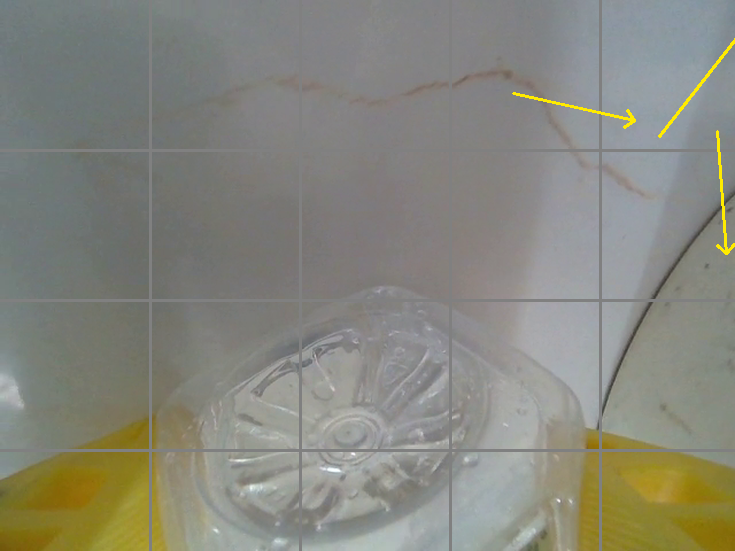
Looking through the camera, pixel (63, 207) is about 7.4 cm away.
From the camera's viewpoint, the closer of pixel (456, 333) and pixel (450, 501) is pixel (450, 501).
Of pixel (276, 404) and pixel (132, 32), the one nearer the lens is pixel (132, 32).
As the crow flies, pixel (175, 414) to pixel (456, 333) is 7.0 cm.
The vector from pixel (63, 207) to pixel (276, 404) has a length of 5.2 cm.
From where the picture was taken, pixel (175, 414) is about 8.8 cm away.
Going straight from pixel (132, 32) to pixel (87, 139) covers 1.8 cm.
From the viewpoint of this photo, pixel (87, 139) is 7.2 cm away.
